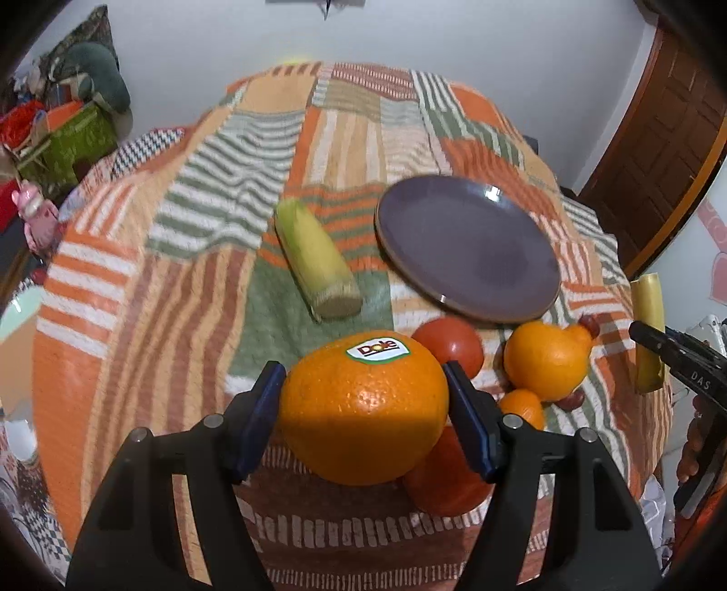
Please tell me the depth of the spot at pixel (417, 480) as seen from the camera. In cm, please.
That's 10.6 cm.
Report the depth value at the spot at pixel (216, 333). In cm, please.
It's about 15.4 cm away.
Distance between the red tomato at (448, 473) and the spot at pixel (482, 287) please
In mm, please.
Estimated: 161 mm.
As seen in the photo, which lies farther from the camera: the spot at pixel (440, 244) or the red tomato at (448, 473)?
The spot at pixel (440, 244) is deeper.
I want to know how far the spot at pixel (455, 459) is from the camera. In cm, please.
Somewhere near 10.4 cm.
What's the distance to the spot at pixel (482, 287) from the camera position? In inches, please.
It's 8.8 in away.
